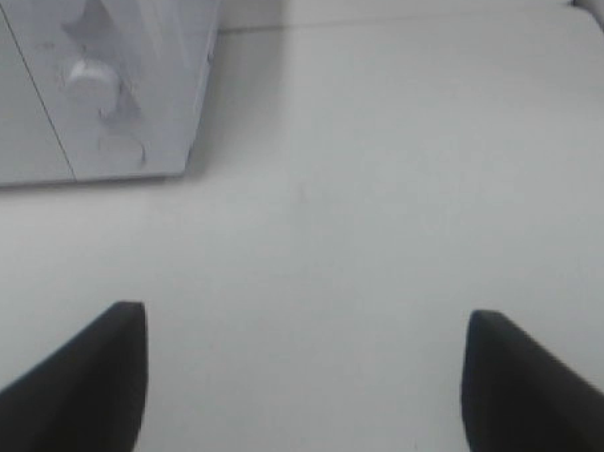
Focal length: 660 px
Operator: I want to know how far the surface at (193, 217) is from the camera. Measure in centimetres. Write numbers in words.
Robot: Fifty-three centimetres.
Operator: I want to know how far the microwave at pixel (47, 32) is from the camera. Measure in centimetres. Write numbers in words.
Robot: Forty-six centimetres.
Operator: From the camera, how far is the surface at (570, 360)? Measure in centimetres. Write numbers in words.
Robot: Forty-one centimetres.
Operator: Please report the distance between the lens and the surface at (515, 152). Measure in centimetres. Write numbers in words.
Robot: Fifty-four centimetres.
